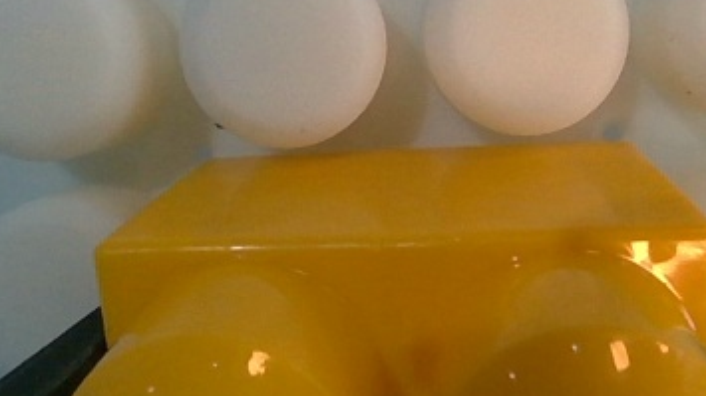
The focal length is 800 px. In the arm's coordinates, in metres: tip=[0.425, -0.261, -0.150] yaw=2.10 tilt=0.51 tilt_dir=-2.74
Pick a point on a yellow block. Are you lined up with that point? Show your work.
Yellow block: at (404, 319)
Where the gripper would land: (482, 315)
Offset right in the image ≈ -0.012 m
Offset up in the image ≈ 0.005 m
Image right, in the arm's axes = (cos(yaw), sin(yaw)) = (cos(2.10), sin(2.10)) = (-0.505, 0.863)
Image up, in the arm's axes = (-sin(yaw), cos(yaw)) = (-0.863, -0.505)
Move = offset right × image right + offset up × image up = -0.012 × (-0.505, 0.863) + 0.005 × (-0.863, -0.505) = (0.002, -0.013) m
Goal = tip + move = (0.425, -0.261) + (0.002, -0.013) = (0.427, -0.274) m
Length of the move = √(0.002² + (-0.013)²) = 0.013 m
Lined up (within 0.02 m)? 0.013 < 0.02, so yes
